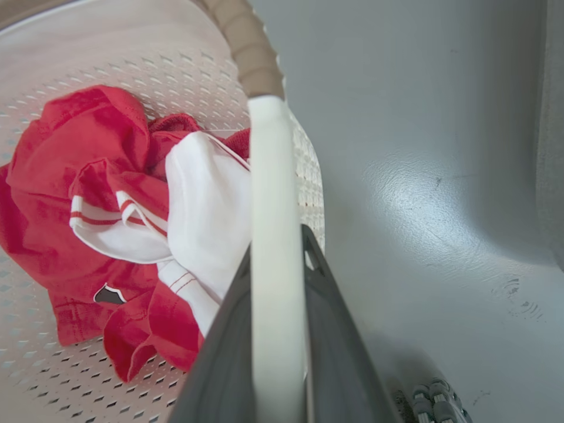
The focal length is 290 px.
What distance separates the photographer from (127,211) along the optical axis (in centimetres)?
14.1

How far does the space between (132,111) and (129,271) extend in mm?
107

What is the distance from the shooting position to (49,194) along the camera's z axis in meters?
0.169

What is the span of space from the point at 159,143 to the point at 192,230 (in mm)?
65

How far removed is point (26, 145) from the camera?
169 mm

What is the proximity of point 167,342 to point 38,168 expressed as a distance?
5.14 inches

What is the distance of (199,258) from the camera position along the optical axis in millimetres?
137

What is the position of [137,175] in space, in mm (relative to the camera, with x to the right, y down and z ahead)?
(-78, -19, 151)

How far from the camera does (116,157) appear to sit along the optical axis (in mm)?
154

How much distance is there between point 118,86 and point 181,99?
0.036 m

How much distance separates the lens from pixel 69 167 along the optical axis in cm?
16.0

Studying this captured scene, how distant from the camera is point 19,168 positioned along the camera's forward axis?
16.9 cm

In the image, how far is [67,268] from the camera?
191 mm

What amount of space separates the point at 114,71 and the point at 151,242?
97 millimetres

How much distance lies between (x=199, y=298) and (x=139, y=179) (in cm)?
7.1

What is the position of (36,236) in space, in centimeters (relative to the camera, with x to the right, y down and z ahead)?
(-16.8, 1.7, 18.5)

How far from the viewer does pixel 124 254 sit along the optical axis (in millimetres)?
150

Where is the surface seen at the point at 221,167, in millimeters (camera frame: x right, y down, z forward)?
(-29, -22, 139)
